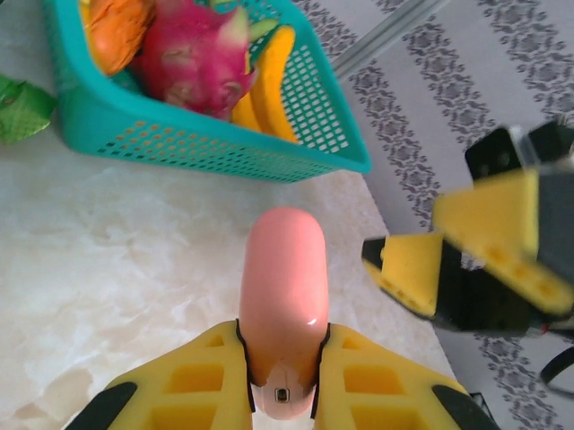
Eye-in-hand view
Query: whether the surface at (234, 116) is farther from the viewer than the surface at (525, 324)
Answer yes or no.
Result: yes
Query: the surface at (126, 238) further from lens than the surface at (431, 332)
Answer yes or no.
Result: no
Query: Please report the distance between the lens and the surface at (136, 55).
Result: 12.2 inches
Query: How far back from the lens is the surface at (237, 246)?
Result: 14.1 inches
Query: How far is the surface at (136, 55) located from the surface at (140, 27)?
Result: 0.9 inches
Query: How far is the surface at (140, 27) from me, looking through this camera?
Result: 11.9 inches
